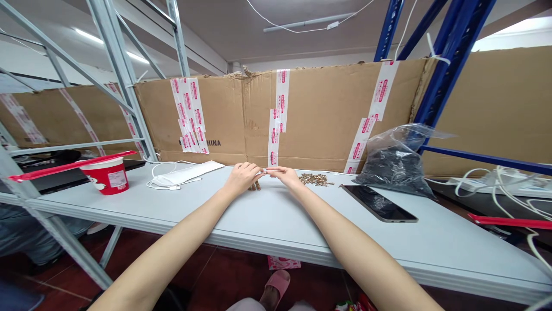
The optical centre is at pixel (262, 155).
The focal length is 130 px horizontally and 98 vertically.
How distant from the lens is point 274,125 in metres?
0.543

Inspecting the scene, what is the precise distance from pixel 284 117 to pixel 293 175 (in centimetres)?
31.8

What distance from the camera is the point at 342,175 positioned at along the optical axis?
52.2 cm

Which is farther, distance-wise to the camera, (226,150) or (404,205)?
(226,150)

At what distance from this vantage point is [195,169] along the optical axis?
57.0 cm

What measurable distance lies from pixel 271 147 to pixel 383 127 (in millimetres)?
410

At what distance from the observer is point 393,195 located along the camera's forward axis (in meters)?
0.379

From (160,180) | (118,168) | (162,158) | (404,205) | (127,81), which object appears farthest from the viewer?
(162,158)

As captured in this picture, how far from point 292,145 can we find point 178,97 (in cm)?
55.3

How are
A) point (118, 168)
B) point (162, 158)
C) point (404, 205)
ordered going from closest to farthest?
point (404, 205)
point (118, 168)
point (162, 158)

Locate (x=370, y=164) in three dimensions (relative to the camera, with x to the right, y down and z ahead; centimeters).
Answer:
(36.3, 4.2, 45.3)

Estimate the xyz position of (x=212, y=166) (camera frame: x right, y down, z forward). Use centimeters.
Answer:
(-22.3, 6.7, 60.3)

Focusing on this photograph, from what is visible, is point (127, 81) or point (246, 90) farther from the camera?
point (127, 81)

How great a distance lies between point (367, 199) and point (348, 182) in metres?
0.116

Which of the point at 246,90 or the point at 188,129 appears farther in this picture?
the point at 188,129

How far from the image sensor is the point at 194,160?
0.703 meters

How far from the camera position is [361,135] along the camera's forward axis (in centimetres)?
50.0

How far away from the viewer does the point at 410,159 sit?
391 mm

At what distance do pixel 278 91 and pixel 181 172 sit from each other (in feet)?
1.801

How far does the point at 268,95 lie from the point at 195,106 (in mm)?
313

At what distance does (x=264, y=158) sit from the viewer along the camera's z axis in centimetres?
61.1

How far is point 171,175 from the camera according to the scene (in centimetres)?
51.0

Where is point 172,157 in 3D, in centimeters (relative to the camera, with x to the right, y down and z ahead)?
(-48.6, 1.8, 72.3)
